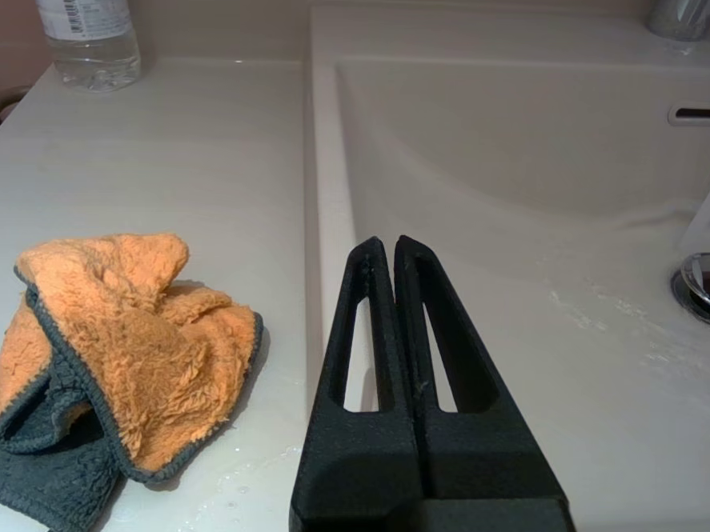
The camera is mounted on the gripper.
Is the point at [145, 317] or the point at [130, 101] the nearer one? The point at [145, 317].
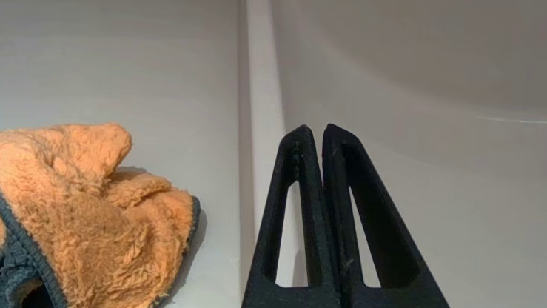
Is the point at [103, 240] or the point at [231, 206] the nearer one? The point at [103, 240].
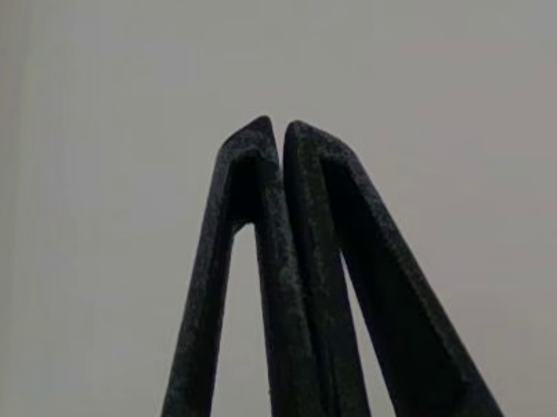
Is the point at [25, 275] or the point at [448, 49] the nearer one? The point at [25, 275].
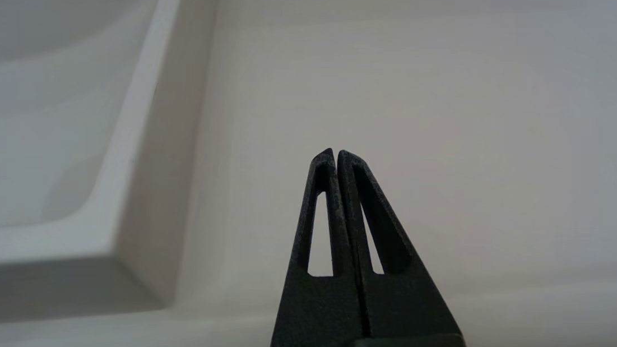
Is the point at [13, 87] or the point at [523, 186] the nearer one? The point at [523, 186].
